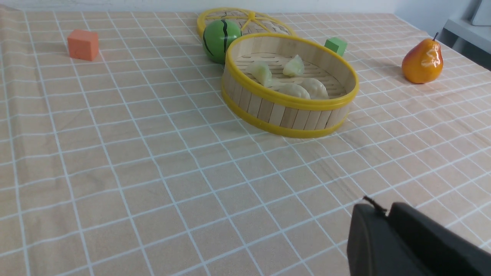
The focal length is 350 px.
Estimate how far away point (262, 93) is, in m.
0.492
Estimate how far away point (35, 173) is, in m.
0.379
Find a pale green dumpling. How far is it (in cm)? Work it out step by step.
Location: (294, 69)
Endpoints: (287, 75), (302, 61)
Apparent size = √((302 − 287)² + (75 − 61)²) = 21 px
Actual size ≈ 3.7 cm
Distance = focal length × actual size / apparent size = 350 × 3.7 / 21 = 61.7 cm
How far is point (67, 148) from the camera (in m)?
0.417
